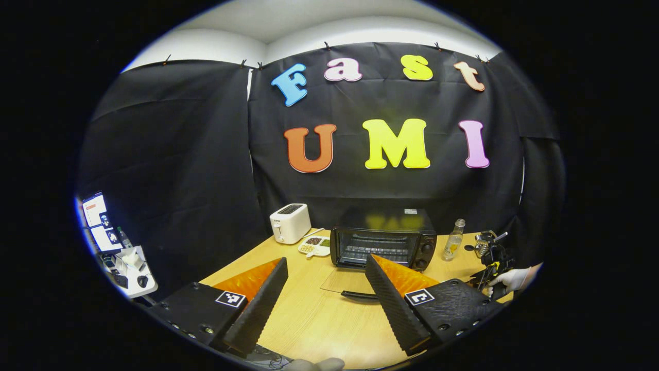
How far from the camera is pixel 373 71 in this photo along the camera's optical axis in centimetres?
67.5

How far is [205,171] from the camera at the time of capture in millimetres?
663

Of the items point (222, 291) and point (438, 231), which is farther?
point (438, 231)

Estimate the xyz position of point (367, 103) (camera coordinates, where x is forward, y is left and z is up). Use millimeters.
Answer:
(743, -210, 512)

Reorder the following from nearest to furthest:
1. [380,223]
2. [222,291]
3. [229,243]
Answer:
[222,291], [380,223], [229,243]

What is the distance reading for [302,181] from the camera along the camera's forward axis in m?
0.904

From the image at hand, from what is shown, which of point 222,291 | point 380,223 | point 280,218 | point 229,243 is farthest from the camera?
point 229,243

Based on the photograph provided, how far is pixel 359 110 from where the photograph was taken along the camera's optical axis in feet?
2.520

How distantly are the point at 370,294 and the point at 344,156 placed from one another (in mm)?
712

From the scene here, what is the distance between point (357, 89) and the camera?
2.411 ft

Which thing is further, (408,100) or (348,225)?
(408,100)

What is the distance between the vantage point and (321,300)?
0.377m

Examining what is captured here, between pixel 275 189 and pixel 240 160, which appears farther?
pixel 275 189

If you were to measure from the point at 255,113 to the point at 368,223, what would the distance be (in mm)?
931

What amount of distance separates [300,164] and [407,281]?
0.863 metres

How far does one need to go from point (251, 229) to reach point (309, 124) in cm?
78.2

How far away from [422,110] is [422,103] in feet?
0.153

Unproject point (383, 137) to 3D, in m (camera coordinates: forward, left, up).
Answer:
(0.770, -0.282, 0.294)

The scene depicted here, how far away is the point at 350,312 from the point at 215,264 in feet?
2.626

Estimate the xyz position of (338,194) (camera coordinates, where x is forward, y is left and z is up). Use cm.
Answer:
(86.9, -5.5, -3.2)

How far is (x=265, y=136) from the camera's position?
866 millimetres

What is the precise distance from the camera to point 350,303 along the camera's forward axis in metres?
0.358

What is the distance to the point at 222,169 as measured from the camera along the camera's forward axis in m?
0.743
